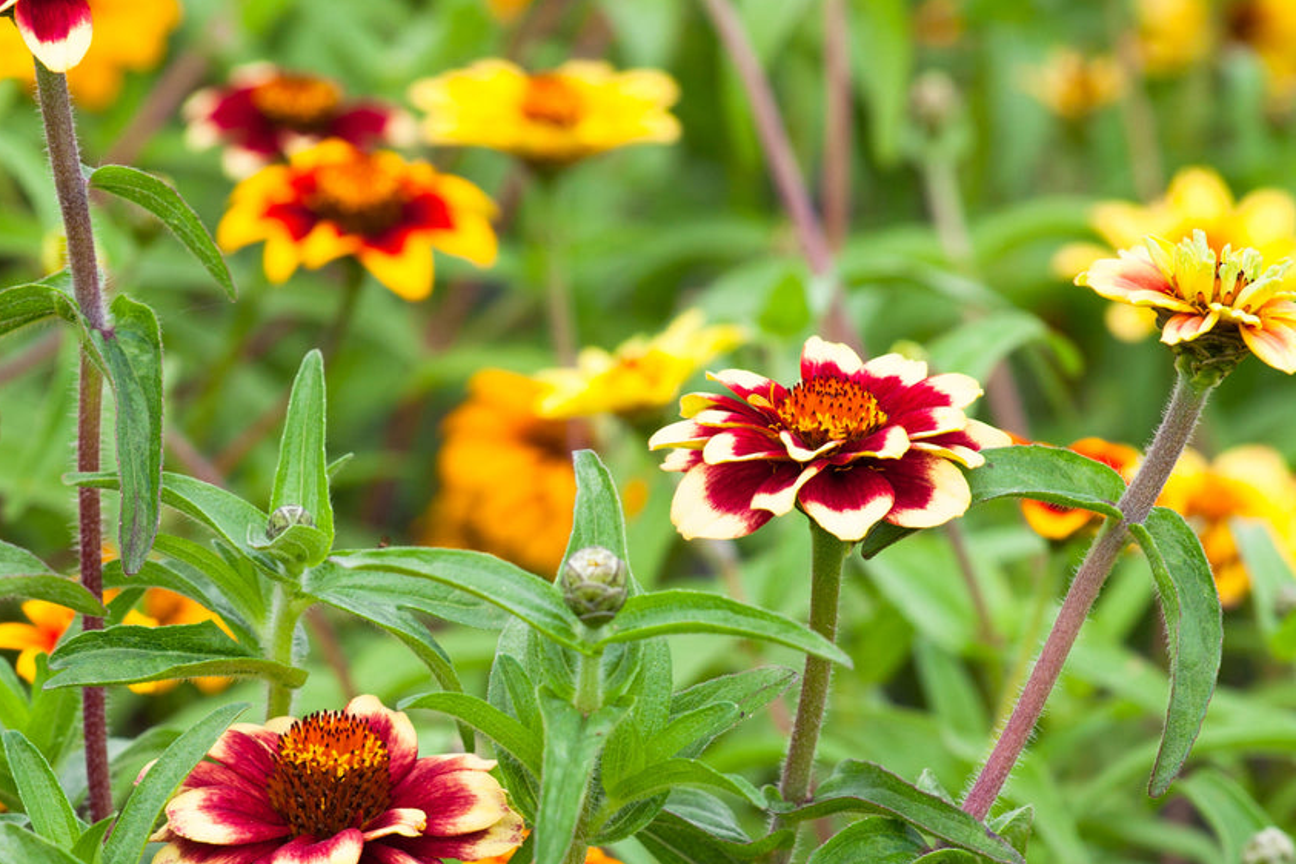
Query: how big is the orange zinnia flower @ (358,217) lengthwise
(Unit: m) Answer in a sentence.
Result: The maximum extent of the orange zinnia flower @ (358,217) is roughly 0.042 m.
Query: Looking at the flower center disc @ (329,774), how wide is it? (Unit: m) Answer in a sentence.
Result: The real-world width of the flower center disc @ (329,774) is close to 0.014 m.
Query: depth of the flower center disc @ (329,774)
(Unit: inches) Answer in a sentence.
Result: From the viewpoint of this photo, the flower center disc @ (329,774) is 12.6 in away.
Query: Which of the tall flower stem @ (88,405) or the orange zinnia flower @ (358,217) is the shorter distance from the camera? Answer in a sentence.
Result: Of the tall flower stem @ (88,405) and the orange zinnia flower @ (358,217), the lower depth value goes to the tall flower stem.
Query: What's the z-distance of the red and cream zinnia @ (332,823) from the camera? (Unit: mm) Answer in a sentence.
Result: In camera coordinates, the red and cream zinnia @ (332,823) has a depth of 321 mm.
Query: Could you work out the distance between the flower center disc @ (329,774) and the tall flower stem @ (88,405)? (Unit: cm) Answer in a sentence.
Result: The Euclidean distance from the flower center disc @ (329,774) to the tall flower stem @ (88,405) measures 6.0 cm.
